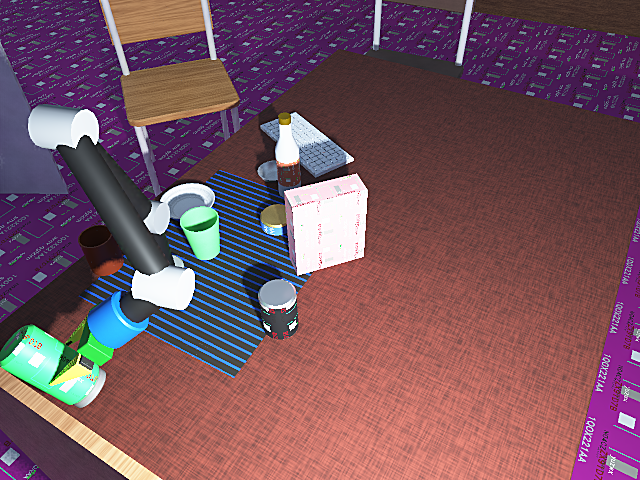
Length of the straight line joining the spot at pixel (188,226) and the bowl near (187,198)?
approximately 0.6 ft
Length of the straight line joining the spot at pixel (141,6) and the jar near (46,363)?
approximately 5.7 ft
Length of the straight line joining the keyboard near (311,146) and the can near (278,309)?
approximately 2.2 ft
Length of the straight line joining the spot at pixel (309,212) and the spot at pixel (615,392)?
approximately 4.1 ft
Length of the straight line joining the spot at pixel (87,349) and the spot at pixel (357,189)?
approximately 1.9 ft
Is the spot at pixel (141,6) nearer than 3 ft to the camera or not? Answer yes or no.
no
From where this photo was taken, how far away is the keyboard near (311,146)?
approximately 5.0 ft
